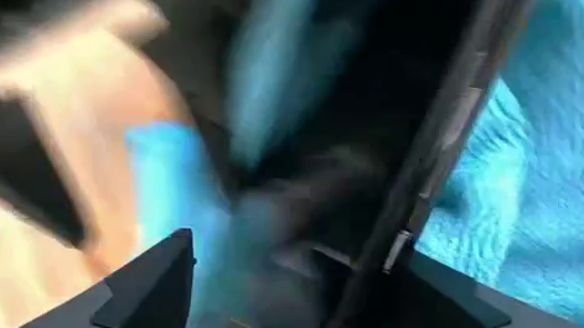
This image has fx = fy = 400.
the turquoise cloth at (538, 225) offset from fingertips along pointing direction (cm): 1.0
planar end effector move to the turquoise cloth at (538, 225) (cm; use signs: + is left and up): -7.5, 0.2
